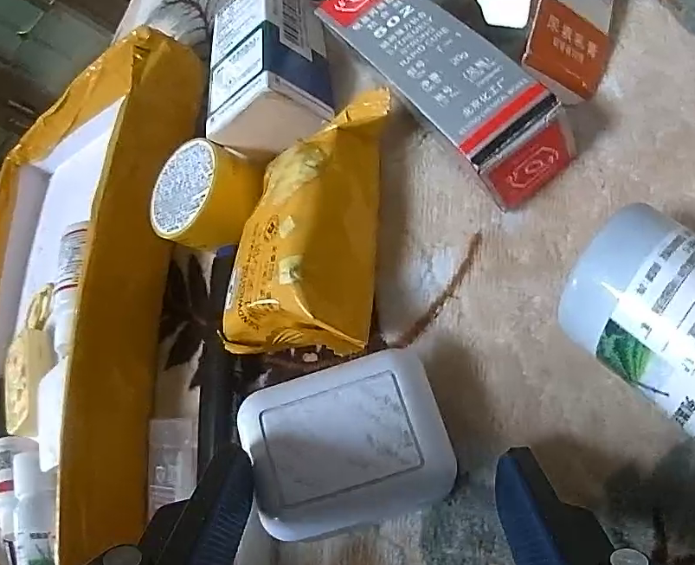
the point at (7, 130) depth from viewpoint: 184.6 cm.
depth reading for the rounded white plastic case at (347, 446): 11.8 cm.
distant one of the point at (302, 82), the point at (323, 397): The point at (302, 82).
